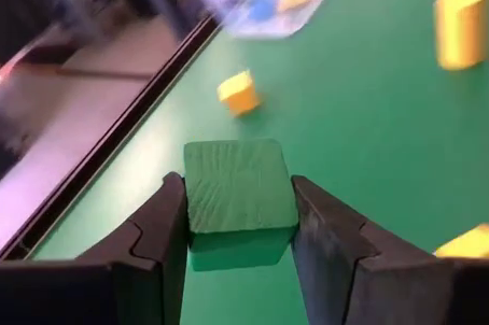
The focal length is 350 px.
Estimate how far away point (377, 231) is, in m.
0.07
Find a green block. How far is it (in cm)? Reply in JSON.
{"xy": [240, 194], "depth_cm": 9.4}
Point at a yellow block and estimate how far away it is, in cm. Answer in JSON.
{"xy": [463, 2], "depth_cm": 25.9}
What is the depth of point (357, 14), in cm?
41.7
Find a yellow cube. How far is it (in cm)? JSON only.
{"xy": [238, 95], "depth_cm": 38.0}
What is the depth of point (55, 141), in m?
2.59
